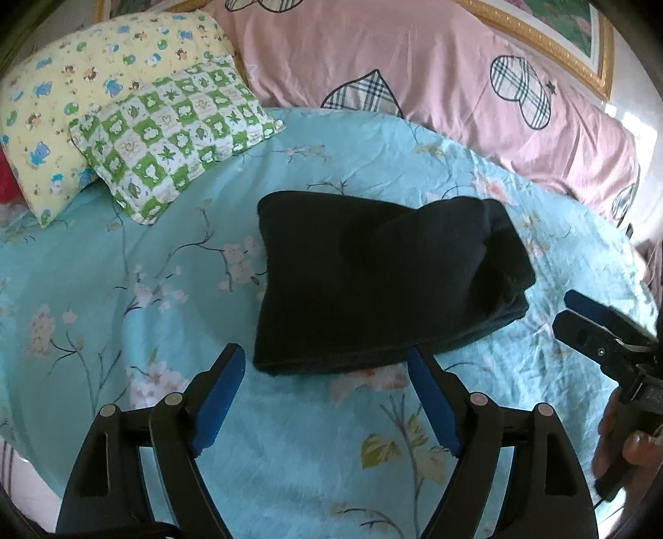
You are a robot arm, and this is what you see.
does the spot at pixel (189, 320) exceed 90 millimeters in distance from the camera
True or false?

True

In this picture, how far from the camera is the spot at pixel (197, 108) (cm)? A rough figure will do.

30 centimeters

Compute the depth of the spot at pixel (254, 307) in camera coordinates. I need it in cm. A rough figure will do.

21 centimeters

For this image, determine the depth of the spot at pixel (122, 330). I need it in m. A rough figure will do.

0.17 meters

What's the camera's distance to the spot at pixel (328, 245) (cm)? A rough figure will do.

18 centimeters

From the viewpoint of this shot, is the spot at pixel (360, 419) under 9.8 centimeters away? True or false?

False

